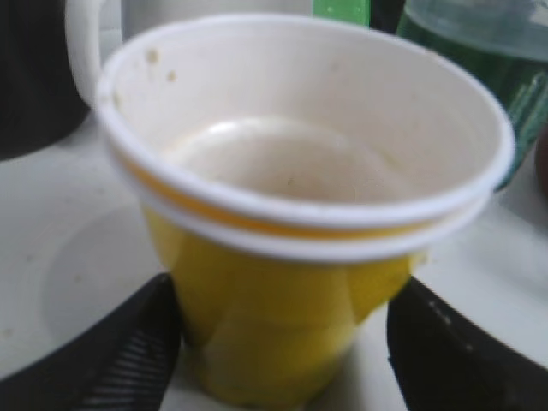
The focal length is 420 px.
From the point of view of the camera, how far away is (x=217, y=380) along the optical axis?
10.8 centimetres

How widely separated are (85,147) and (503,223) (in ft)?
0.608

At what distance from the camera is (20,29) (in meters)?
0.162

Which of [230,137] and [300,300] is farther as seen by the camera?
[230,137]

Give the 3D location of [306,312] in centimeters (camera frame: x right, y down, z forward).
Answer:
(0.6, 2.2, 7.8)

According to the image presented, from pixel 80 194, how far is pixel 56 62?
0.059 metres

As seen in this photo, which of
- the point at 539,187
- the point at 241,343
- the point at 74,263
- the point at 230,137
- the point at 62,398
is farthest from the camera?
the point at 539,187

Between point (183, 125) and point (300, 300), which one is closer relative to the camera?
point (300, 300)

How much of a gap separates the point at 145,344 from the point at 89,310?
4.9cm

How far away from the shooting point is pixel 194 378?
11.8 centimetres

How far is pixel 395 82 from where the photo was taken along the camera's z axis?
0.100 m

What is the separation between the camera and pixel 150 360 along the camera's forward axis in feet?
0.300

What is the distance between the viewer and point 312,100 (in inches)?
4.40

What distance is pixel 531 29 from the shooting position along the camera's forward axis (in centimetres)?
11.7

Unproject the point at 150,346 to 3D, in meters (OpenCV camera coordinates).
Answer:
(-0.027, 0.034, 0.092)

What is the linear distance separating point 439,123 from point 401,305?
4.4 centimetres

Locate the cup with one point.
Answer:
(290, 171)

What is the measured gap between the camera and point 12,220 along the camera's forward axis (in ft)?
0.505
